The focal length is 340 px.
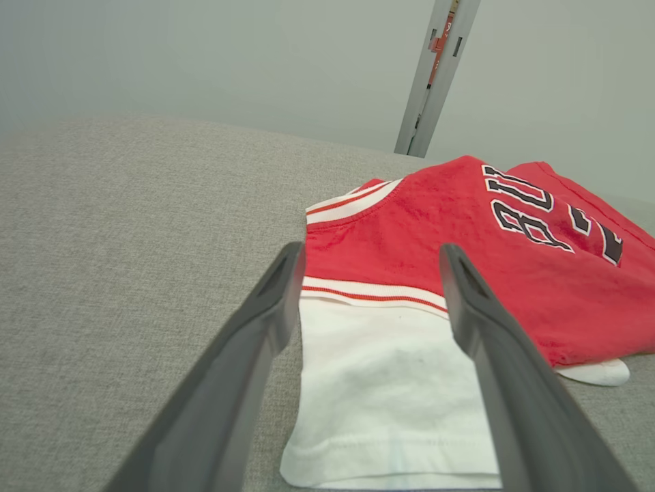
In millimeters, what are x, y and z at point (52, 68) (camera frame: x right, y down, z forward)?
(-505, -326, 625)

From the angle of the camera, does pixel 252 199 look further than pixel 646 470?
Yes

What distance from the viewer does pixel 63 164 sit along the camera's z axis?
0.302 meters

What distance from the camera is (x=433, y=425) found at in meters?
0.165

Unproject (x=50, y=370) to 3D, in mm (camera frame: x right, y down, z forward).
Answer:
(-134, 60, 170)

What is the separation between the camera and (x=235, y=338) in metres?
0.074

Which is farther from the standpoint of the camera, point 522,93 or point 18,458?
point 522,93

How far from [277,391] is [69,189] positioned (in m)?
0.235

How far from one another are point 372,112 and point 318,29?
0.184m

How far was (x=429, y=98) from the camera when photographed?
0.664 metres

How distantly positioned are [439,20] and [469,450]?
68.0 centimetres

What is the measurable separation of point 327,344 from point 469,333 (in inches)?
4.31

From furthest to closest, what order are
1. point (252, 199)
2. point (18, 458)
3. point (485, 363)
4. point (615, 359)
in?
1. point (252, 199)
2. point (615, 359)
3. point (18, 458)
4. point (485, 363)

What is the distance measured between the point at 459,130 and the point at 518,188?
20.83 inches

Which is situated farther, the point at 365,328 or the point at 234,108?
the point at 234,108

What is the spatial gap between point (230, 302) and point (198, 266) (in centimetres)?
3.8

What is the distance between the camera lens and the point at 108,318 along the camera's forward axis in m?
0.192

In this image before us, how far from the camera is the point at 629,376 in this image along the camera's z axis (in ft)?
0.661

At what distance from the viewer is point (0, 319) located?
0.185 meters

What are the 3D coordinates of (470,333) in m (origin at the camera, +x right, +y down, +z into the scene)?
(0.034, 0.021, 0.077)

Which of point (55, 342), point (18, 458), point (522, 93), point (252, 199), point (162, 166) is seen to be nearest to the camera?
point (18, 458)

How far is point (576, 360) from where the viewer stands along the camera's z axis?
19.1 cm

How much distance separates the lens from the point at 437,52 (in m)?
0.616
